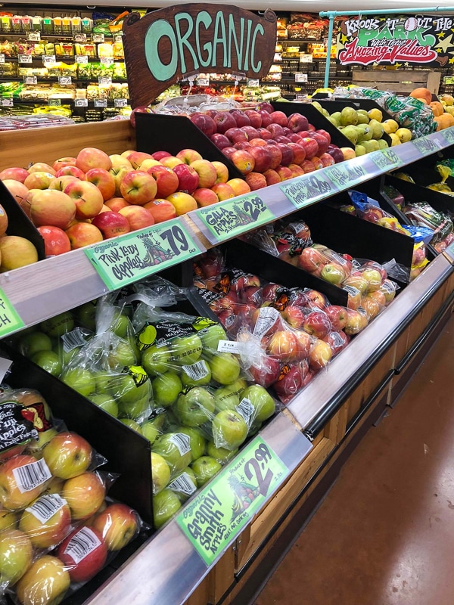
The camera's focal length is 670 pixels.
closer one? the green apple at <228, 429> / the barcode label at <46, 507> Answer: the barcode label
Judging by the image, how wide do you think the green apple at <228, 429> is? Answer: 6.1 cm
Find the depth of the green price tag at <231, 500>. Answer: 98.5 cm
